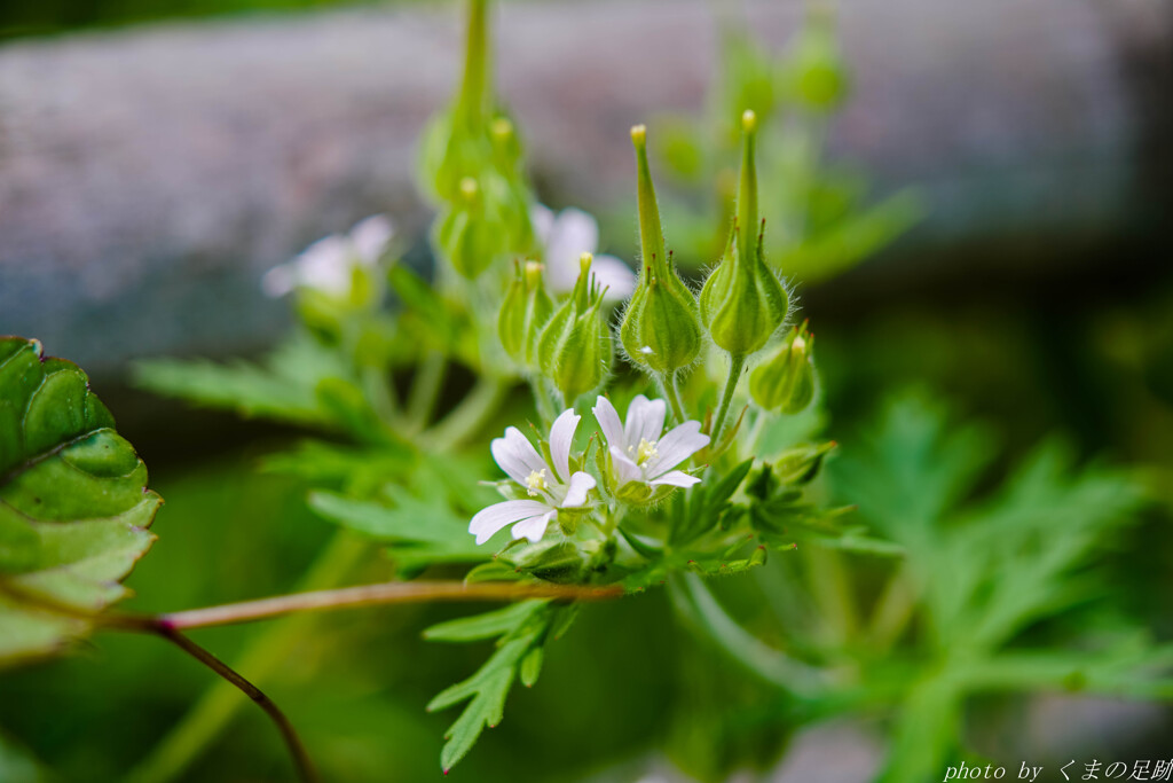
Prompt: I want to know how far the green stem at x=727, y=393 is from the camera. No need to be exact.
Response: 0.09 m

Prompt: Between the green seed pod at x=656, y=290 and the green stem at x=727, y=393, how far is it? No need to be exact.
Response: 0.01 m

Prompt: As seen in the photo, which lies farther from the camera: the green leaf at x=252, y=382 or the white flower at x=534, y=483?
Response: the green leaf

Prompt: How long is the white flower cluster at x=576, y=486, measured along its longest visible side? No need to be exact.
Response: 0.02 m

